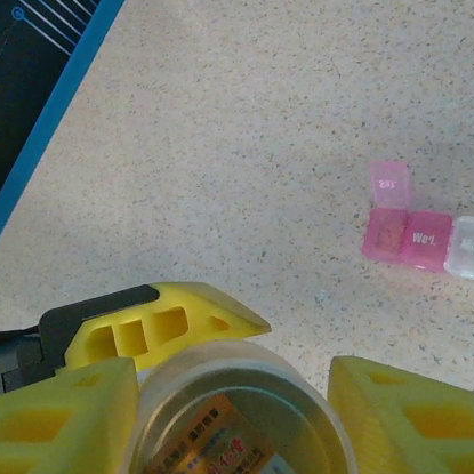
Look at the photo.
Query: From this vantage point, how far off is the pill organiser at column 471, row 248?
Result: 11.4 inches
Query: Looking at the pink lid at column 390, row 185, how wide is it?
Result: 1.0 inches
